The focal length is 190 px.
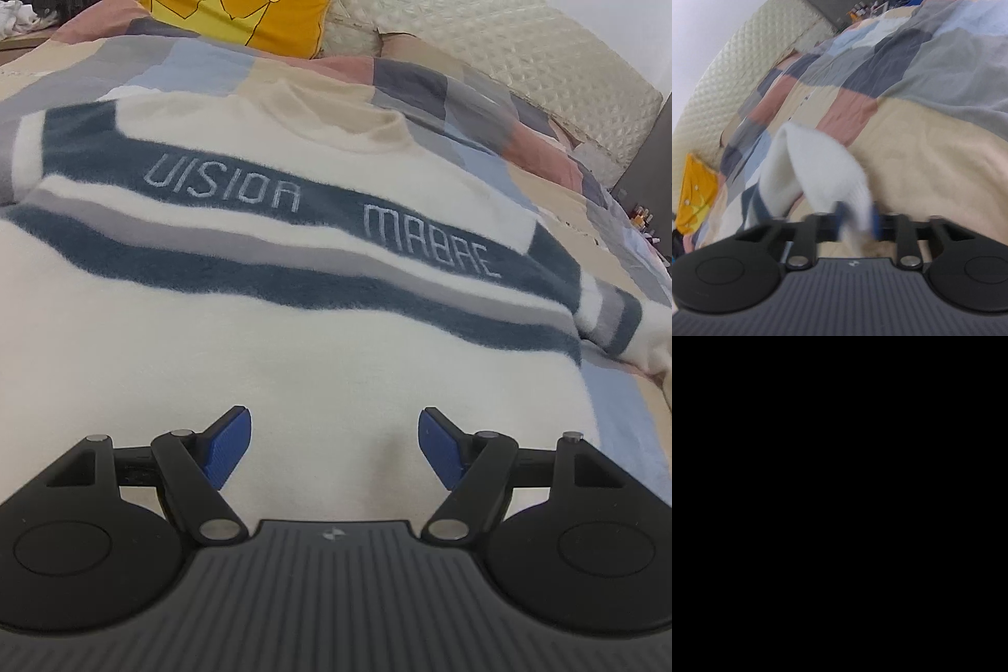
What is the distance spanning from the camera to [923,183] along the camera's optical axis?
14.2cm

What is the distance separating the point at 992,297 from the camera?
31 mm

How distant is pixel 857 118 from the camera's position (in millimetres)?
284

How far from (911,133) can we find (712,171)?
1128 mm

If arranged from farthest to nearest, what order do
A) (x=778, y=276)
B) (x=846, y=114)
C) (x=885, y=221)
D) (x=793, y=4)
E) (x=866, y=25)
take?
(x=793, y=4), (x=866, y=25), (x=846, y=114), (x=885, y=221), (x=778, y=276)

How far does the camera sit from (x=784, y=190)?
247mm

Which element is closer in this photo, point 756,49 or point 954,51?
point 954,51

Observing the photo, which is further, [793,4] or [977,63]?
[793,4]

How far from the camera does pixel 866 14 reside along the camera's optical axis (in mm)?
867

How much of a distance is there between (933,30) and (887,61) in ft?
0.34

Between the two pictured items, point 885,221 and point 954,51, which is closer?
point 885,221

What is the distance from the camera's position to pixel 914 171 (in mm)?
156

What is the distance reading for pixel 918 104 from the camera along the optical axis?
19.0cm

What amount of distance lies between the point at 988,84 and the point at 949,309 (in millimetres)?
186

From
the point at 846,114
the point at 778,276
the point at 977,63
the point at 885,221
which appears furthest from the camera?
the point at 846,114

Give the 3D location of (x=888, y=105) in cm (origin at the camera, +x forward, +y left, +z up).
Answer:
(23.4, -6.1, 8.0)

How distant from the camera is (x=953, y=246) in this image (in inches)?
2.27

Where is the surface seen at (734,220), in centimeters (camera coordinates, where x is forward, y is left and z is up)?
(43.8, 27.9, -13.7)

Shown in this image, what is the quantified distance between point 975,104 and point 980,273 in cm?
15.1

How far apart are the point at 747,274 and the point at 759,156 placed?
58.2cm

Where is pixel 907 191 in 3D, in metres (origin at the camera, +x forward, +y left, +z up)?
(0.151, -0.055, -0.019)

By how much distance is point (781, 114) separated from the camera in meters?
0.64

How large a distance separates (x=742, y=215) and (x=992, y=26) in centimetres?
60.5
